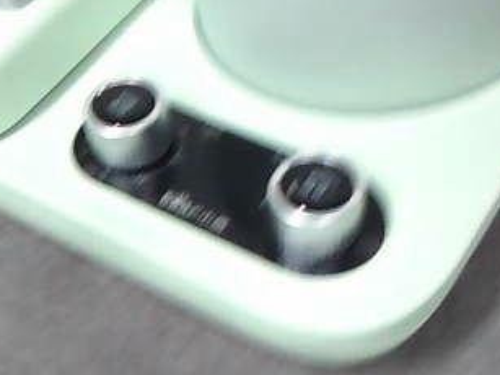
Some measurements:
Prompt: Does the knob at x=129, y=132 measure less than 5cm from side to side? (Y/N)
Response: Y.

